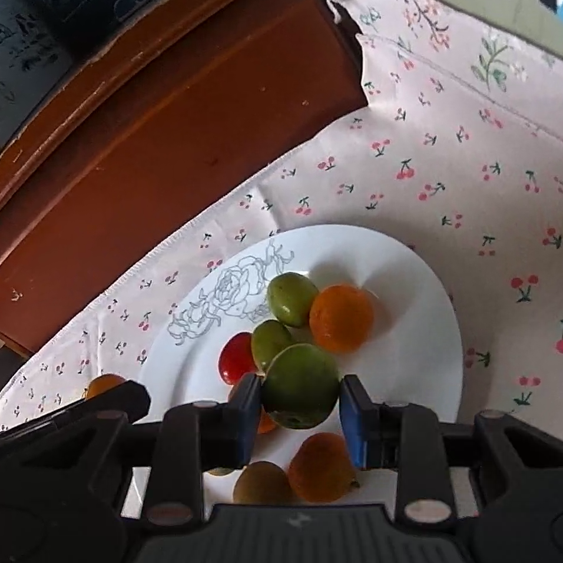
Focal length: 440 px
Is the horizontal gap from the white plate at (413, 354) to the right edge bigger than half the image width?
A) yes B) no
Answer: B
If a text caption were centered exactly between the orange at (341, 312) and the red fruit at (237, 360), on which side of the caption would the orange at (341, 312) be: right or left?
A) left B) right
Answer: B
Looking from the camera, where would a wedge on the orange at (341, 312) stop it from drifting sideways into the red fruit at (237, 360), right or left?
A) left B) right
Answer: A
